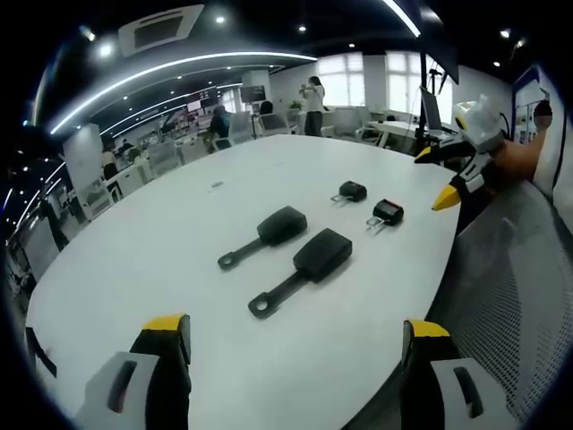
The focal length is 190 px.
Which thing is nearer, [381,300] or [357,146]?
[381,300]

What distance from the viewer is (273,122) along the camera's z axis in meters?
2.049

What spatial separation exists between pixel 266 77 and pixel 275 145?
5663 mm

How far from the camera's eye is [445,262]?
0.758 ft

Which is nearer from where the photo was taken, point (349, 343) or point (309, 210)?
point (349, 343)

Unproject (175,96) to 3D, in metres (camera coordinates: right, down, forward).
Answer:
(-3.509, -3.860, 3.720)

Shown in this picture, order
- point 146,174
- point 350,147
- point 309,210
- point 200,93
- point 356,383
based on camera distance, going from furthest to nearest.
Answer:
1. point 200,93
2. point 146,174
3. point 350,147
4. point 309,210
5. point 356,383

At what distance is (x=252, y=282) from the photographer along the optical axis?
244 millimetres

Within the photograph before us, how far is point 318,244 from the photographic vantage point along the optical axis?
0.838ft

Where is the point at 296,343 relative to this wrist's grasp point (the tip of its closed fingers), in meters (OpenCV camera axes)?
(-0.001, 0.064, 0.058)

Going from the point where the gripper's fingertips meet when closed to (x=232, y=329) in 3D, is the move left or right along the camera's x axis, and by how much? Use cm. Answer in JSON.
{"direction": "left", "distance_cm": 7.5}

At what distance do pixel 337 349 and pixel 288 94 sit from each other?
19.468 feet

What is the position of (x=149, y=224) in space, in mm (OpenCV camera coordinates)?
(-378, -8, 387)

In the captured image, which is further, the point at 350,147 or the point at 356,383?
the point at 350,147

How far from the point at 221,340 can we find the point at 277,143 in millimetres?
868

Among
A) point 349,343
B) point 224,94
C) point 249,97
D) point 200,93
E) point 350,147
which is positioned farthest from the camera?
point 224,94

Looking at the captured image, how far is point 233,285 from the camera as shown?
0.241 meters

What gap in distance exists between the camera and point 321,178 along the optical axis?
486 mm

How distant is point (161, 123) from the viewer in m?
3.806

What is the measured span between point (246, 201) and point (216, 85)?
6.314 metres

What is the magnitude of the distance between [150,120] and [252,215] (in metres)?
5.957

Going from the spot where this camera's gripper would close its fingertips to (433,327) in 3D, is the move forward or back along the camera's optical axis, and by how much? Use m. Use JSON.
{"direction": "back", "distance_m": 0.043}

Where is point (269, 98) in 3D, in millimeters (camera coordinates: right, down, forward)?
(-758, -4022, 4854)

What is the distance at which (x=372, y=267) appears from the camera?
247 mm

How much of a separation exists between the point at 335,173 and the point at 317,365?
0.471m

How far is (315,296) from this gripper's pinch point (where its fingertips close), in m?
0.111

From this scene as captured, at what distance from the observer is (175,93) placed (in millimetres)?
3689
